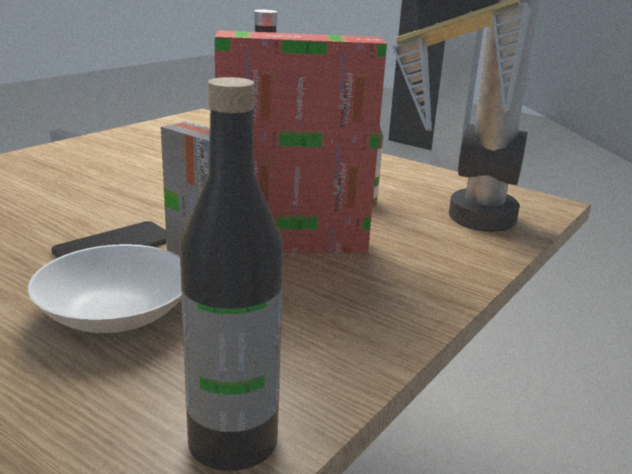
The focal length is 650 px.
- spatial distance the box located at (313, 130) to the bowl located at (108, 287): 31.3 cm
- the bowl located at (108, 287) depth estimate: 76.8 cm
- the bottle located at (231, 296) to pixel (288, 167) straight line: 40.6 cm
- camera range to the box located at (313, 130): 82.3 cm
